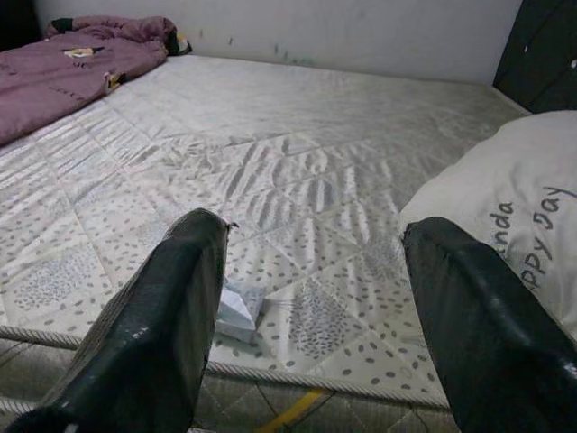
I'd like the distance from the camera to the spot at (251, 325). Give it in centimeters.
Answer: I'd estimate 34.6 centimetres.
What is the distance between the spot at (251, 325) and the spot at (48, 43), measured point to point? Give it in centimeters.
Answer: Estimated: 143.6 centimetres.
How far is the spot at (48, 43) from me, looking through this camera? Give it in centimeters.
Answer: Roughly 129.7 centimetres from the viewpoint.
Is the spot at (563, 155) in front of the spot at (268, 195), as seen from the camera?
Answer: yes
